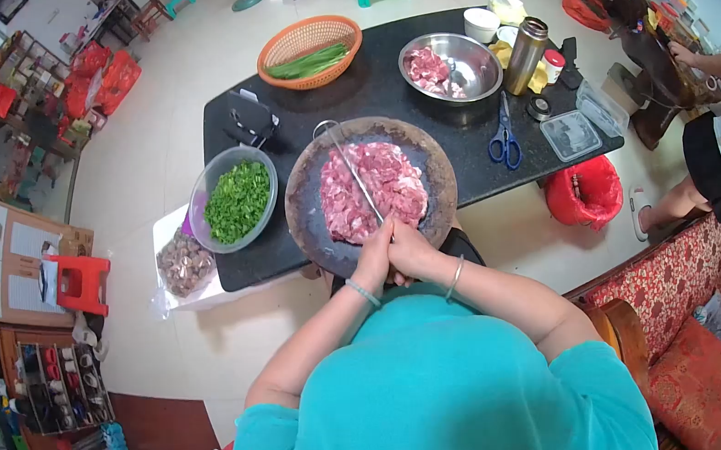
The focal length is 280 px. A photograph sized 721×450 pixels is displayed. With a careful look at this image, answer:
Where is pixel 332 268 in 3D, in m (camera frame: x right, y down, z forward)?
(-0.051, 0.078, 0.508)

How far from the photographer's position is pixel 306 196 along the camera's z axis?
1.804 feet

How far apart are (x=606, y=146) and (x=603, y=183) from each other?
36.3cm

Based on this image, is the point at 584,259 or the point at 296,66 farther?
the point at 584,259

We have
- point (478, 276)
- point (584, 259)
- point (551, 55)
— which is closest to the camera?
point (478, 276)

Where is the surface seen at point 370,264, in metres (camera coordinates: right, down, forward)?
(0.014, 0.053, 0.378)

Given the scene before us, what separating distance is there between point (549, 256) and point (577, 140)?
1.715 feet

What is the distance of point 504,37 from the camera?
55.3cm

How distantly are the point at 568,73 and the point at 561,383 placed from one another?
32.66 inches

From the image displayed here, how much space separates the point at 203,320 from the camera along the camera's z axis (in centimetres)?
112.4

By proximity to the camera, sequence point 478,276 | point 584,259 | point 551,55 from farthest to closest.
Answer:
point 584,259, point 551,55, point 478,276

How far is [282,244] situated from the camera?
23.13 inches

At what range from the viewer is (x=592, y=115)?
20.09 inches

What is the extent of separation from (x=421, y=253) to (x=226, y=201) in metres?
0.432

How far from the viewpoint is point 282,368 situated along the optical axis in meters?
0.315

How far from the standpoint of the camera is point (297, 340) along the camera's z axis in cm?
33.5

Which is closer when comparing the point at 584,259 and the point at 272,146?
the point at 272,146

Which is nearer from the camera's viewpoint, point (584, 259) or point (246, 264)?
point (246, 264)

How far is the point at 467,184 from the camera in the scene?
542mm

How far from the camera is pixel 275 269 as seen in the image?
23.03 inches

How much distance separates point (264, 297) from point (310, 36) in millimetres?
960

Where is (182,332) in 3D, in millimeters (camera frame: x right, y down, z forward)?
(-920, 539, 1164)

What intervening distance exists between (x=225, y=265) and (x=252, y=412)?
0.415 m
